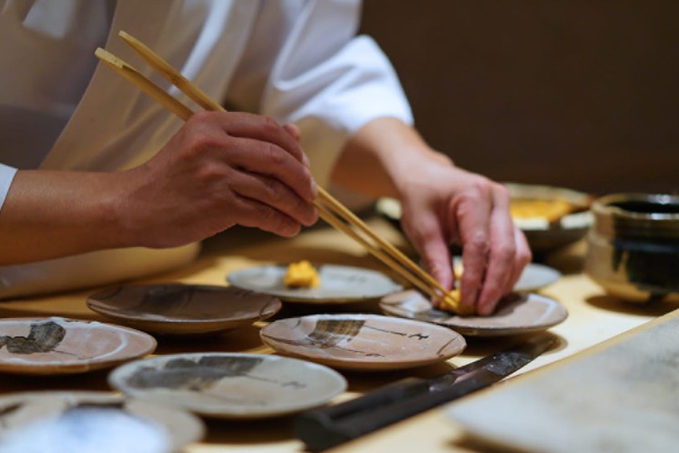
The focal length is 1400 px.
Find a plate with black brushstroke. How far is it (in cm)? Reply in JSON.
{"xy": [46, 405], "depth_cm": 60.2}
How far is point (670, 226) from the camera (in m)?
0.890
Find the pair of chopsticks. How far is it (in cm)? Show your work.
Position in the image: (322, 200)
Edges: (98, 50), (456, 306)
Span in the image = √((456 − 98)² + (306 − 50)²) = 440 px
Real span ≈ 26.1 cm
Depth = focal length × real span ÷ span in the image = 1400 × 26.1 ÷ 440 = 83.0 cm
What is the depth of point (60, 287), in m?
0.895
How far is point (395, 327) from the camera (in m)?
0.781
